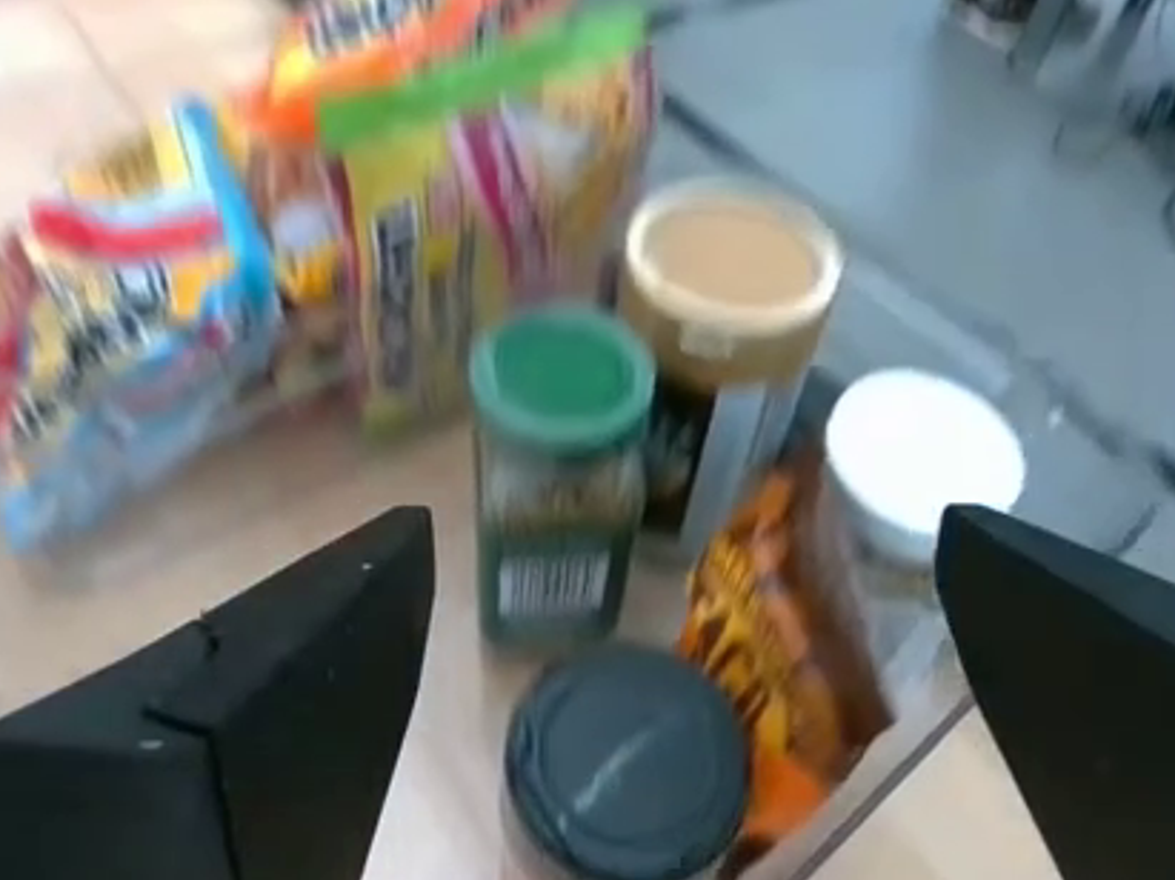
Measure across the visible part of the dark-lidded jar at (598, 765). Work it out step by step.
Actual size: about 4.3 cm
Edge pixels: (507, 765), (747, 765)
Apparent size = 747 - 507 = 240 px
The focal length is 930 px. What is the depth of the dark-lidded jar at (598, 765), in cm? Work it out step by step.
Distance = focal length * actual size / apparent size = 930 * 4.3 / 240 = 16.7 cm
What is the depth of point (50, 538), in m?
0.30
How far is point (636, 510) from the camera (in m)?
0.24
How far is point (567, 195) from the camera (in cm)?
29.8
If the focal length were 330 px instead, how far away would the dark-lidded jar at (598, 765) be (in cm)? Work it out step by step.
Distance = focal length * actual size / apparent size = 330 * 4.3 / 240 = 5.9 cm
